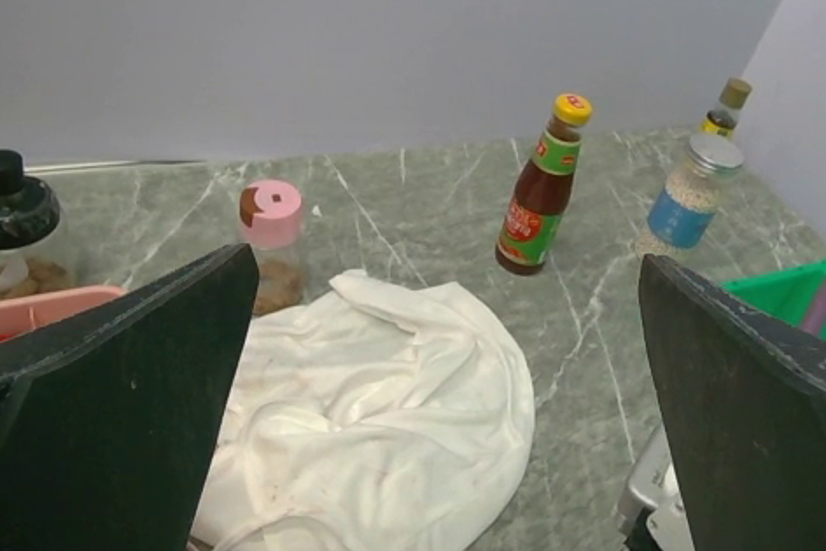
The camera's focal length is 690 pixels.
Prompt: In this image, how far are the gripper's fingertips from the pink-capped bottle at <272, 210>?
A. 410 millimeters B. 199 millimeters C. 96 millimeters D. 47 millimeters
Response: A. 410 millimeters

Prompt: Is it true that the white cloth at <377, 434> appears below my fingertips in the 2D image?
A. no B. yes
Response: B. yes

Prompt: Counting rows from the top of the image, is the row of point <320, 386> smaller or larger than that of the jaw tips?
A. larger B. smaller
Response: A. larger

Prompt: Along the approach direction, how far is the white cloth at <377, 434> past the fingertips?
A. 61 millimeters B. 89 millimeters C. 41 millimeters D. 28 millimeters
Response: B. 89 millimeters

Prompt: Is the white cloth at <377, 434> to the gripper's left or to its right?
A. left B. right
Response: A. left

